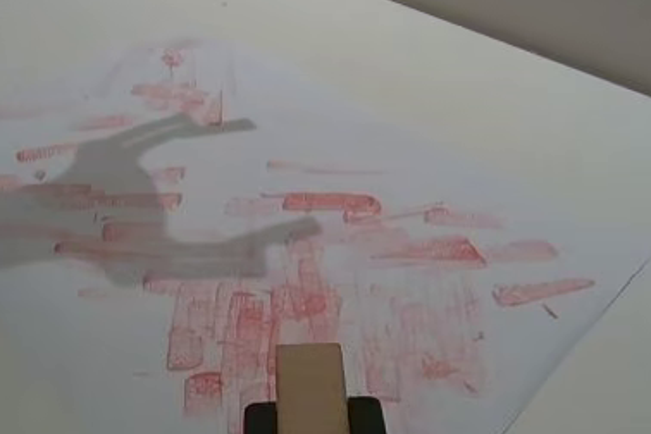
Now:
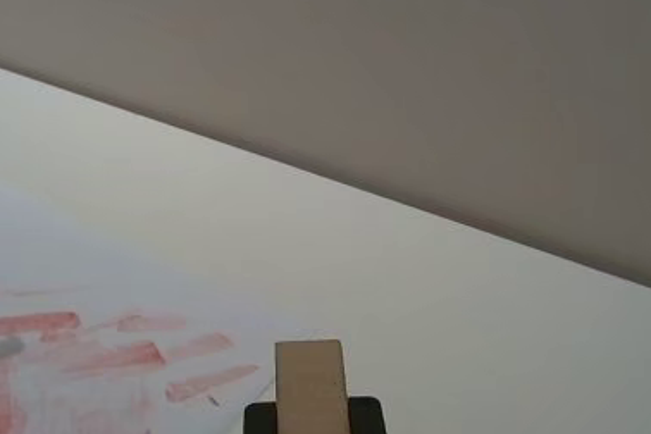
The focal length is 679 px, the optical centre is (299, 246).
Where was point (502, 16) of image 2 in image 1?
out of view
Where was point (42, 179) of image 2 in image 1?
[312, 58]
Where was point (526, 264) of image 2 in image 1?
out of view
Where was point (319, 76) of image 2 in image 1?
out of view
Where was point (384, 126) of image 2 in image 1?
out of view
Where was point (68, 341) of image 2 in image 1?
[371, 226]
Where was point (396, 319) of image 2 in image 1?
out of view
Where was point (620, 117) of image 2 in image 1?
out of view
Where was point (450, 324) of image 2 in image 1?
out of view
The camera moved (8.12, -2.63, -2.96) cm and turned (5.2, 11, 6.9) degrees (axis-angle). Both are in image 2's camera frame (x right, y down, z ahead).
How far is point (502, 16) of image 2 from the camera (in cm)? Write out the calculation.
In image 1: out of view, so can't triangulate
Estimated depth ≈ 36.7 cm
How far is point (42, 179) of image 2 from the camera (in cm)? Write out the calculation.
In image 1: (312, 58)
Lens distortion: small
With the camera's turn undone = (312, 58) rotated by (-5.2, -11, -6.9) degrees = (163, 128)
Disparity in x = 163 - 42 = 121 px
Pixels from centre = 163 - 299 = -136 px
Depth = (focal length × move right - pixels from centre × move ahead) / disparity = (679 × 8.12 - (-136) × (-2.96)) / 121 = (5513.48 - 402.56) / 121 = 5110.92 / 121 = 42.2 cm
